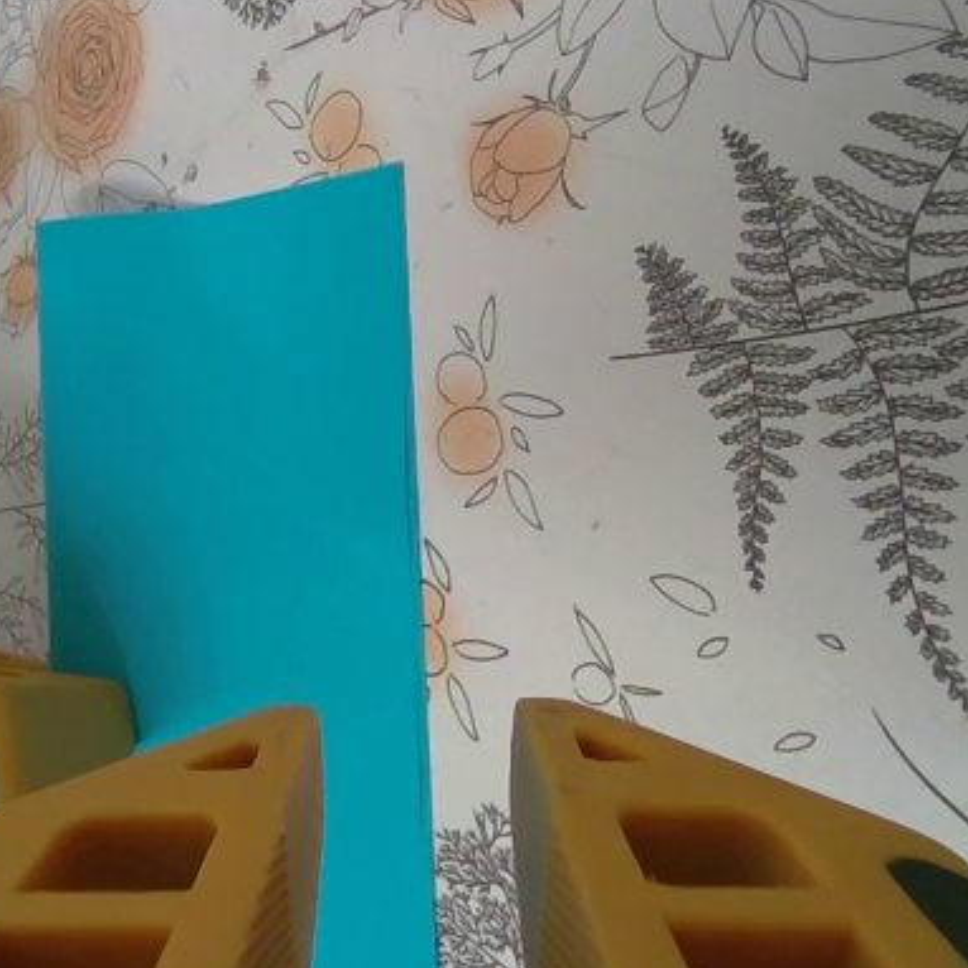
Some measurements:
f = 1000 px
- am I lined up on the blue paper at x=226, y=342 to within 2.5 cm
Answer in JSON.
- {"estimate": false}
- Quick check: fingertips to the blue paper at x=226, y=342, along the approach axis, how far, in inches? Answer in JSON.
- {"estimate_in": 4}
